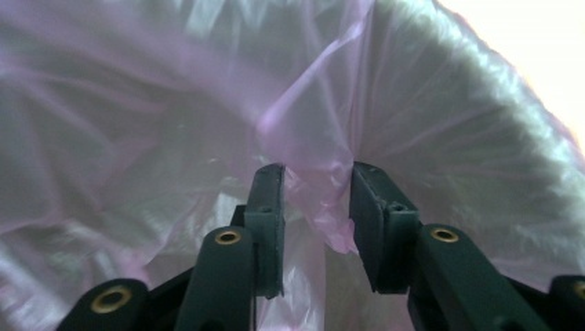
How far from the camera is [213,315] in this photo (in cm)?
4.8

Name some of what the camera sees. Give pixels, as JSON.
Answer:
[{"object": "pink bag", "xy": [313, 174]}]

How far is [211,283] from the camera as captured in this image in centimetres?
5.4

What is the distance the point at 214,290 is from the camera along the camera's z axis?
52mm

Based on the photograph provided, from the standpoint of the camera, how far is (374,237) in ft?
0.26

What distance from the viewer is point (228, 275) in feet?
0.18

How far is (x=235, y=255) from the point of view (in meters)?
0.06

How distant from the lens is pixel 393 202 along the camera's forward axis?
0.249ft
